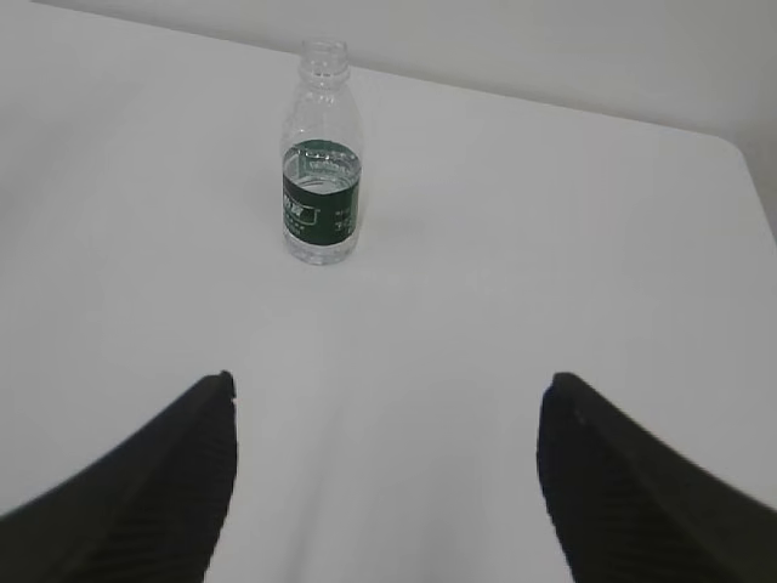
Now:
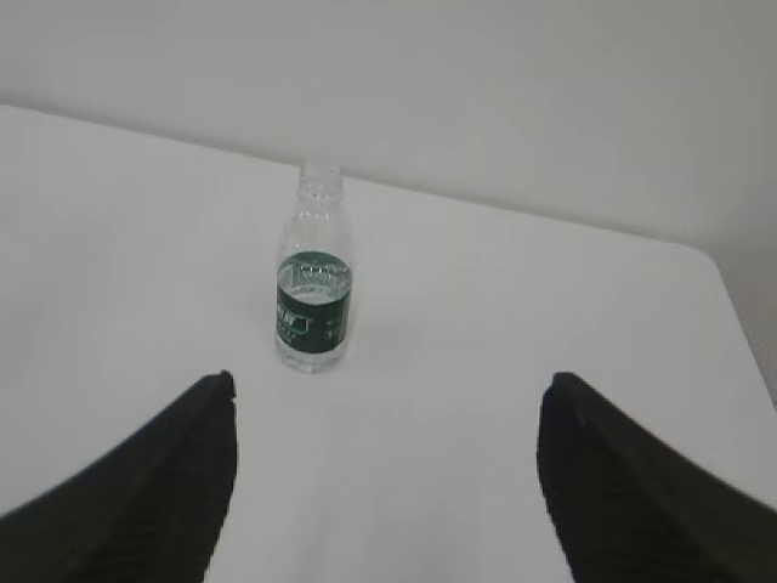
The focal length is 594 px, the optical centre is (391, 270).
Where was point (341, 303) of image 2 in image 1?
[350, 192]
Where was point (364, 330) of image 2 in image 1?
[374, 223]
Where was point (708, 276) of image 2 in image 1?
[732, 164]
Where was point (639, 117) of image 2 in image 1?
out of view
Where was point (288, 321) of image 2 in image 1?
[295, 212]
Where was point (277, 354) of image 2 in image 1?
[285, 246]
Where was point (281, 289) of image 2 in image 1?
[286, 179]
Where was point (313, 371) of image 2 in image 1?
[323, 263]
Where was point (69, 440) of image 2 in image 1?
[83, 330]
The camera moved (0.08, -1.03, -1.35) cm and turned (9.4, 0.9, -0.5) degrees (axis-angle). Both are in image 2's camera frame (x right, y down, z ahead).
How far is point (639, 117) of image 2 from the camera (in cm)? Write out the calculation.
Match in image 1: out of view, so can't triangulate
Depth by eye ≈ 64.1 cm
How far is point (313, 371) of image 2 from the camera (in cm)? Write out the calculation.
Match in image 1: (323, 263)
Lens distortion: small
Corrected for the turn = (323, 263) rotated by (-9.4, -0.9, 0.5) degrees = (312, 361)
Disparity in y = 361 − 371 = -10 px
Pixels from centre = 361 − 270 = 91 px
Depth = (focal length × move down − pixels from centre × move ahead) ÷ disparity = (594 × (-1.03) − 91 × (-1.35)) ÷ (-10) = (-611.82 − (-122.85)) ÷ (-10) = -488.97 ÷ (-10) = 48.9 cm
